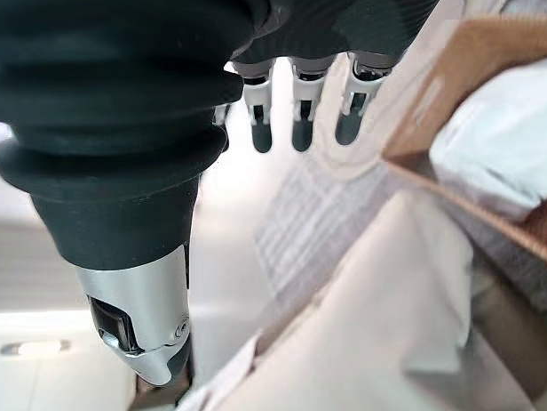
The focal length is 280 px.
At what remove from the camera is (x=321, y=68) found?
12.6 cm

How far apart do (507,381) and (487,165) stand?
294 mm

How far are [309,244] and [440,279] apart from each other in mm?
644

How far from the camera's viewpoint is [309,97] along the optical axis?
0.150 metres

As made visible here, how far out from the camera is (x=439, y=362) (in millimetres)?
339

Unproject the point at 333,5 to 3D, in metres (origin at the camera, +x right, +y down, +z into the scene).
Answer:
(0.017, -0.056, 0.082)

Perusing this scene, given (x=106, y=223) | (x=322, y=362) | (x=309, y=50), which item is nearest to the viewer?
(x=106, y=223)

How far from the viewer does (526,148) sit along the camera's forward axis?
39.7cm

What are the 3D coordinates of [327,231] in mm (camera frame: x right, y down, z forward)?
(188, 91, 966)

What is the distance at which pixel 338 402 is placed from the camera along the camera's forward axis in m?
0.348

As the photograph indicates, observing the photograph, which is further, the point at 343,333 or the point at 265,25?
the point at 343,333

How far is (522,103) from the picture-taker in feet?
1.308

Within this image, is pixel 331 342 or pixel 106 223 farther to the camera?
pixel 331 342

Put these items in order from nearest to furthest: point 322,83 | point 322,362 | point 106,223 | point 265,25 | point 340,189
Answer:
point 106,223 < point 265,25 < point 322,83 < point 322,362 < point 340,189

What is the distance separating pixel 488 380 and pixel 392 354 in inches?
4.93

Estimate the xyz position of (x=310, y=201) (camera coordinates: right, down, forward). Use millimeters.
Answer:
(142, -15, 1066)

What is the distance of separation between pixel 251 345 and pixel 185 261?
0.871 m

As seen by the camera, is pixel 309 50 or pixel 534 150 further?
pixel 534 150

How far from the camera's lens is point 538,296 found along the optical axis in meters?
0.492

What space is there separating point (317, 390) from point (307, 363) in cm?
4.0

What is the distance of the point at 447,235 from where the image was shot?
0.440m

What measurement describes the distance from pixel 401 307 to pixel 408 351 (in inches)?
2.28

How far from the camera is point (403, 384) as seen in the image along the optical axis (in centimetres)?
32.4
